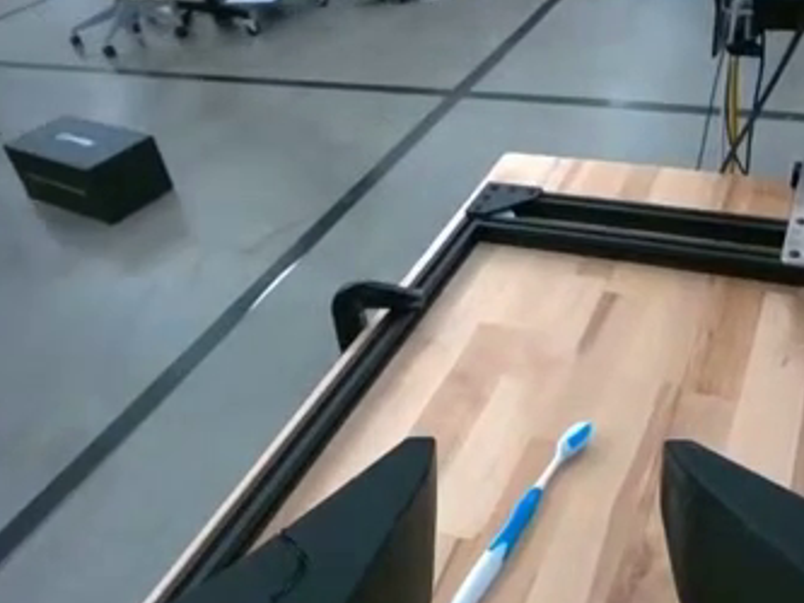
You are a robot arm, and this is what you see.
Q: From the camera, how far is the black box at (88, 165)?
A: About 8.4 feet.
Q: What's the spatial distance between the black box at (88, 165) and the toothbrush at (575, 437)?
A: The distance is about 8.3 feet.
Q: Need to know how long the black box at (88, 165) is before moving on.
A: 2.0 feet, roughly.
